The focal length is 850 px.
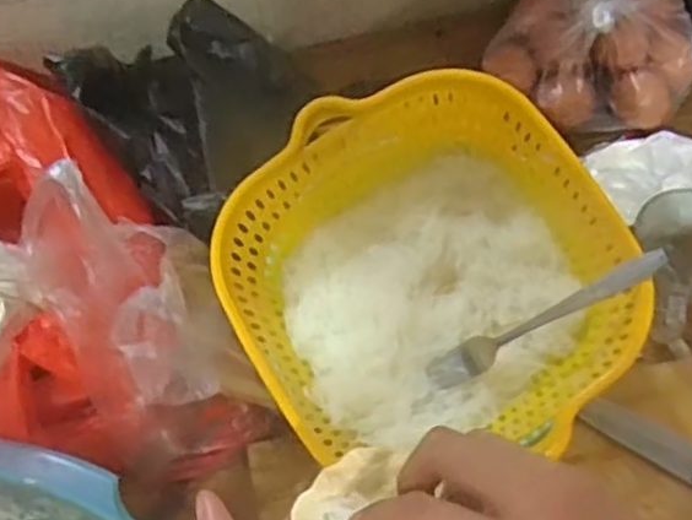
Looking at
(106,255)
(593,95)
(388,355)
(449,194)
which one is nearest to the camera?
(106,255)

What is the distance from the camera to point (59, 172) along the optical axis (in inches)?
17.76

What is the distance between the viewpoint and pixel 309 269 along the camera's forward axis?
574 millimetres

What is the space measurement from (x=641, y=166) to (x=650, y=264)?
0.188 m

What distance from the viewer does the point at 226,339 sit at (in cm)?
51.6

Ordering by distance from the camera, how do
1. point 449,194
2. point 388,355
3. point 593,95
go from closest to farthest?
1. point 388,355
2. point 449,194
3. point 593,95

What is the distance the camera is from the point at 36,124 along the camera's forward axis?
24.13 inches

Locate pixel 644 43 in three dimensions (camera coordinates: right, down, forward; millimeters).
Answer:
(229, -166, 656)

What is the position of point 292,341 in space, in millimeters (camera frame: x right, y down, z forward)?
(-35, 53, 556)

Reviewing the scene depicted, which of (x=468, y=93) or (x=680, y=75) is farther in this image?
(x=680, y=75)

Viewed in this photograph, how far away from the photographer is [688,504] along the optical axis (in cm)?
54.4

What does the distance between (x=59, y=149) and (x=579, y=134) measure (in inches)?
15.58

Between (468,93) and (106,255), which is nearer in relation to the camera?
(106,255)

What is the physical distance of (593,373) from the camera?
497 millimetres

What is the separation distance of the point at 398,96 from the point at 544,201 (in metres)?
0.116

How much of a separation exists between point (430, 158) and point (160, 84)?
214 mm

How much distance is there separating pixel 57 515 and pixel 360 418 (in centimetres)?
20.3

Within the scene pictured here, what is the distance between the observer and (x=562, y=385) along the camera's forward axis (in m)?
0.518

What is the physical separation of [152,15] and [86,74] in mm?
85

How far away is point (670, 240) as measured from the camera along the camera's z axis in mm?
607

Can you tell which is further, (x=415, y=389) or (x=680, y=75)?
(x=680, y=75)

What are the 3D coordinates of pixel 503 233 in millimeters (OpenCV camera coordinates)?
(105, -18, 571)

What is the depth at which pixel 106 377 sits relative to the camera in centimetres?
50.6
